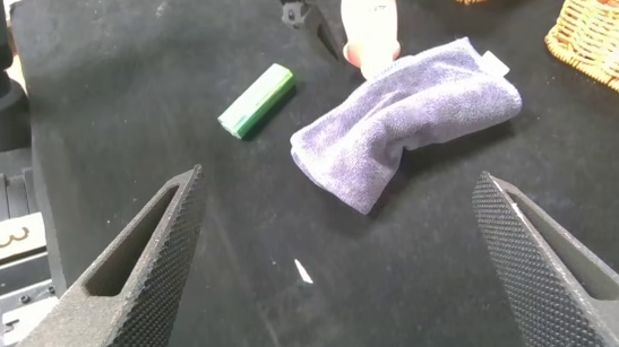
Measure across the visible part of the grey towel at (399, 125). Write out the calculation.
True span ≈ 16.0 cm
Edge pixels: (315, 181), (486, 68)
Apparent span = sqrt((486 - 315)^2 + (181 - 68)^2) = 205 px
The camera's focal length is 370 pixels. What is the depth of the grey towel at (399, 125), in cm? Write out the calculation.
Depth = focal length * true span / apparent span = 370 * 16.0 / 205 = 28.9 cm
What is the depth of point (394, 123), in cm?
26.2
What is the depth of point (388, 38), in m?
0.33
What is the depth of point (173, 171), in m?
0.36
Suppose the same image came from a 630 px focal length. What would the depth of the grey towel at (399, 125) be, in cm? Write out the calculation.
Depth = focal length * true span / apparent span = 630 * 16.0 / 205 = 49.2 cm
